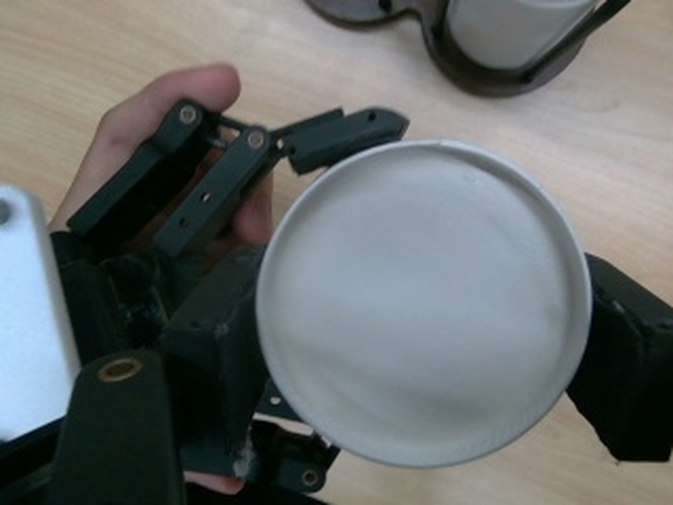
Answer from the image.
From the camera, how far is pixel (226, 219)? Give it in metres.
0.148 m

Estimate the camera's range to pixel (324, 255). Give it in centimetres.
7.8 cm

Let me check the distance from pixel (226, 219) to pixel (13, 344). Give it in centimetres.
6.8 cm

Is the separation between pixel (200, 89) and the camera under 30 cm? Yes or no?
yes

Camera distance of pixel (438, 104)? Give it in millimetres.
302 mm

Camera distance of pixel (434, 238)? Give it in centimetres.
7.4 cm

